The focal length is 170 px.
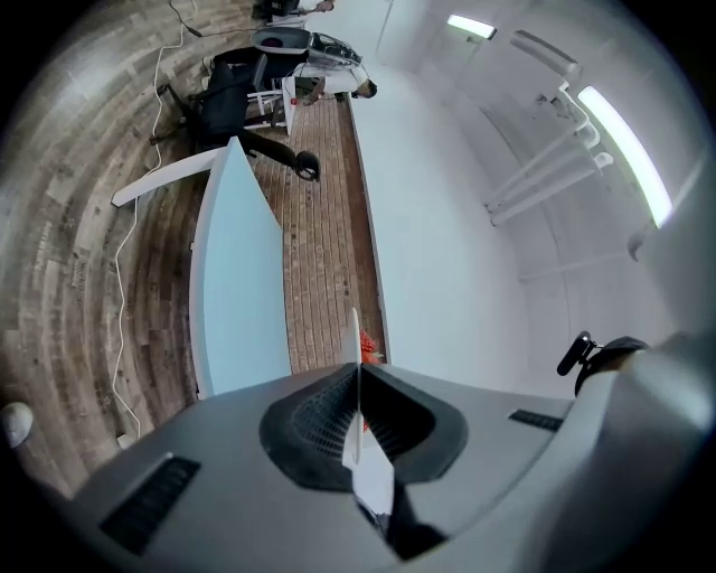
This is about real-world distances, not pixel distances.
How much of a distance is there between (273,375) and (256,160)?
1.74m

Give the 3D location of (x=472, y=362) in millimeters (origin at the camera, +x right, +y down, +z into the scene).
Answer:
(934, 640, 1149)

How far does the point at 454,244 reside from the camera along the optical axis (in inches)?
50.32

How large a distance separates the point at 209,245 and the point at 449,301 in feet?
4.51

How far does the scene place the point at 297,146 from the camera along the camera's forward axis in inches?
51.98

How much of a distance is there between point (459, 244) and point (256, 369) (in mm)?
1589

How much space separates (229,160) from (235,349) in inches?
23.65

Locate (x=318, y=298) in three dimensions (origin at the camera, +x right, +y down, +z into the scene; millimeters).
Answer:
(-274, 101, 1142)

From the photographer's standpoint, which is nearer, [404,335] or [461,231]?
[404,335]

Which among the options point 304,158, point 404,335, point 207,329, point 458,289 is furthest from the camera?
point 458,289

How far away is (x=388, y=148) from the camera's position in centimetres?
134.8

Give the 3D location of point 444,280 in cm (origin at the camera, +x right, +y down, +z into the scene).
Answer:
(65.8, -2.5, 120.0)

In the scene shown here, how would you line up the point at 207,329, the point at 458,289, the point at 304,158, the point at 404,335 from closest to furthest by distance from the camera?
the point at 207,329 → the point at 304,158 → the point at 404,335 → the point at 458,289

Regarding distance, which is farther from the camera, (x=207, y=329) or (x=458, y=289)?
(x=458, y=289)

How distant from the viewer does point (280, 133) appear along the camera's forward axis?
51.68 inches

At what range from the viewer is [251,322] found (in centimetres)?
56.4

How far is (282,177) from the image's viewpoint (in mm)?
1236

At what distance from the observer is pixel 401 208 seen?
4.053 feet

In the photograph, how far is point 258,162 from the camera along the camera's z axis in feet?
3.99

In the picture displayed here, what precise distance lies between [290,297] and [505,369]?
6.638 feet

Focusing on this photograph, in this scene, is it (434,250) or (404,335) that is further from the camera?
(434,250)

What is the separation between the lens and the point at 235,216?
0.47 meters

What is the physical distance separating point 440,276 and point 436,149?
1498 millimetres
